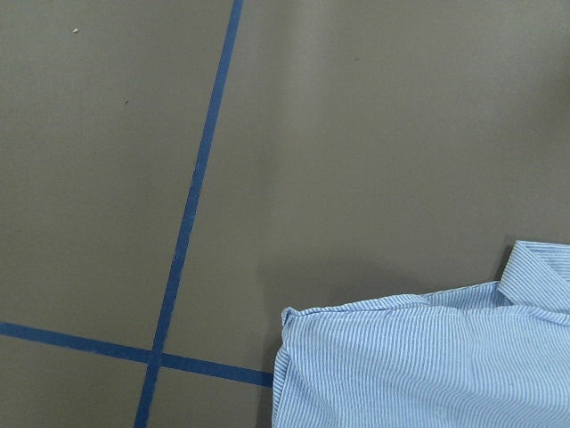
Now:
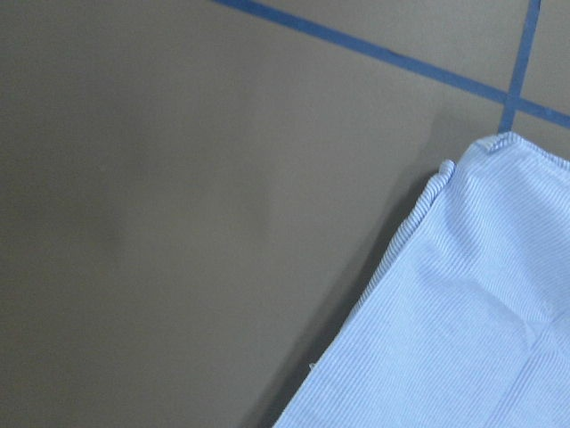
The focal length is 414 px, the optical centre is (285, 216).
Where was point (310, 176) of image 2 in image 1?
out of view
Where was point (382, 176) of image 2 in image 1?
out of view
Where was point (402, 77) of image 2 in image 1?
out of view
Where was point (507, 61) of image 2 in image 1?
out of view
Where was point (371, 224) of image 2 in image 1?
out of view
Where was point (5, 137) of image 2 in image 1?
out of view
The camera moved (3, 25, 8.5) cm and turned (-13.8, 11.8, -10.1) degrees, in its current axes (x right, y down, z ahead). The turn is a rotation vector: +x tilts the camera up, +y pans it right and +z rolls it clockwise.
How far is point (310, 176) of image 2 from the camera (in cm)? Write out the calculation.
Same point in image 1: out of view, so can't triangulate
Depth ≈ 26.2 cm
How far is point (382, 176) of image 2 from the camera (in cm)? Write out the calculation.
Same point in image 1: out of view, so can't triangulate
Depth ≈ 26.8 cm
